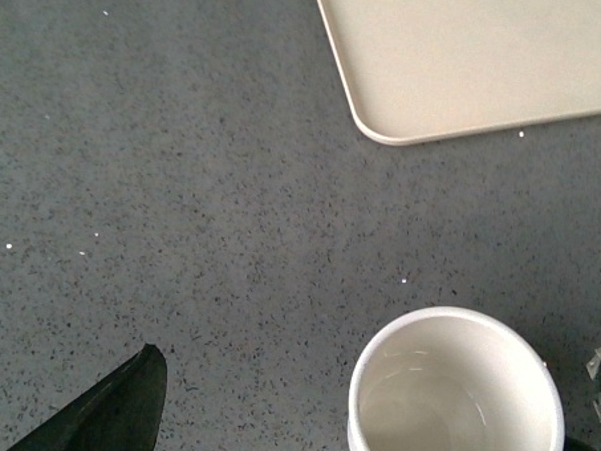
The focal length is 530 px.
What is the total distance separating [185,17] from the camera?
47.9cm

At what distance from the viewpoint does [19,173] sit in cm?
39.4

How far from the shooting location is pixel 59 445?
72 mm

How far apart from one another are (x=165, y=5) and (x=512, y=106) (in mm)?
314

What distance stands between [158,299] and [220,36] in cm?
24.5

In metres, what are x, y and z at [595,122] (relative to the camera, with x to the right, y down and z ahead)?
(0.232, -0.081, 0.408)

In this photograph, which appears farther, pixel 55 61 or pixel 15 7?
pixel 15 7

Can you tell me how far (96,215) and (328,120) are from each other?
0.602ft

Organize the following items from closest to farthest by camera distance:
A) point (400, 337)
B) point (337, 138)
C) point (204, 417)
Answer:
point (400, 337)
point (204, 417)
point (337, 138)

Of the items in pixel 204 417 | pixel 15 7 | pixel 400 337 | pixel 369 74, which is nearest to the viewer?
pixel 400 337

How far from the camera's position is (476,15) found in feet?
1.554

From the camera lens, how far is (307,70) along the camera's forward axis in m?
0.442

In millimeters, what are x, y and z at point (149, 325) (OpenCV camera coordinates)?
(-94, 63, 331)

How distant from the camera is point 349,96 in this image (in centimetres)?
41.1

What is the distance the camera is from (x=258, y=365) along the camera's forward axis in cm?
31.7

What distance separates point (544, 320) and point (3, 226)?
367 mm

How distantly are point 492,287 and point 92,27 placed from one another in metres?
0.396

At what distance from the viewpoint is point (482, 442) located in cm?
29.0

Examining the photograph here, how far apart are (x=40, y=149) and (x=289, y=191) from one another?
190 millimetres

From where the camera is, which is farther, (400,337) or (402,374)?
(402,374)

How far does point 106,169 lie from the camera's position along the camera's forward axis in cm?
39.4

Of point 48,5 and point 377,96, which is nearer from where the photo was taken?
point 377,96

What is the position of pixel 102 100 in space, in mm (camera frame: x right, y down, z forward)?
(-155, -98, 429)
